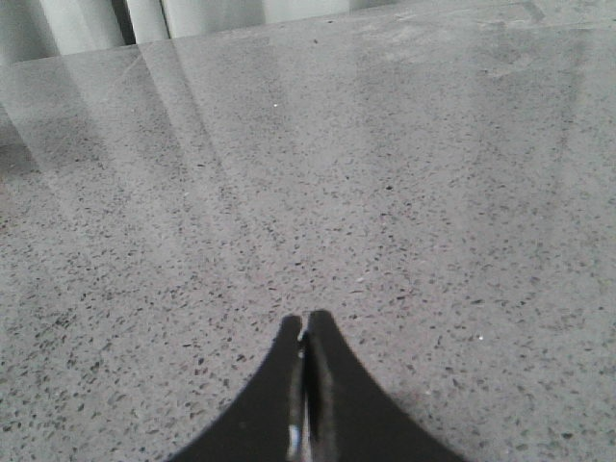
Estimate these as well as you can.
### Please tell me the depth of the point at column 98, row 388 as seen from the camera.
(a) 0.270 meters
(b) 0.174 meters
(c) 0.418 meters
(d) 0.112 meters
(b) 0.174 meters

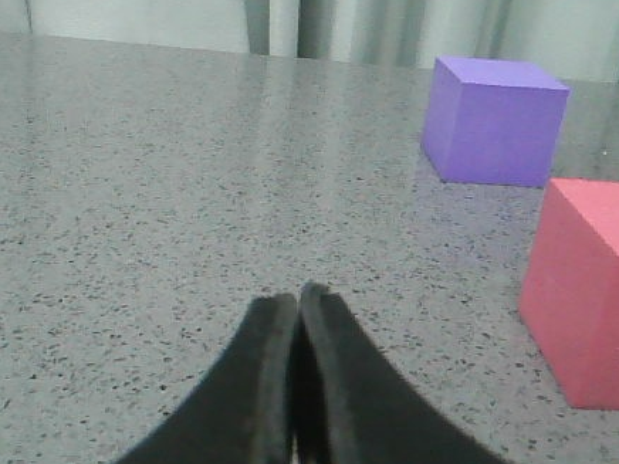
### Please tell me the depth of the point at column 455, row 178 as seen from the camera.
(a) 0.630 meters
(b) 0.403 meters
(b) 0.403 meters

